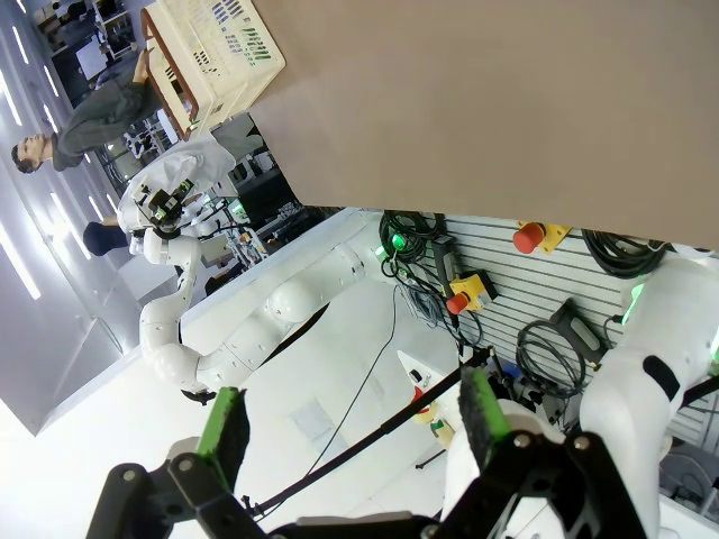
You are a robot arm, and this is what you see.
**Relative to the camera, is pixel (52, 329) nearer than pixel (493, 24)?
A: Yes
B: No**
B

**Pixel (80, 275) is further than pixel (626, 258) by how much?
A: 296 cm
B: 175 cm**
A

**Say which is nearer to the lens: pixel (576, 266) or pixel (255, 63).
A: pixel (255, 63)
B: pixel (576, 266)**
B

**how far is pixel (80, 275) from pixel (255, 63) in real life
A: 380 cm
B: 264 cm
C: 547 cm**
A

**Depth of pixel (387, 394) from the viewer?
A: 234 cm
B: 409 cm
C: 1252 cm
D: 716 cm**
A

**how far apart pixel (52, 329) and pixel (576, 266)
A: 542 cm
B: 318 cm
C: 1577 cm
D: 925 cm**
B

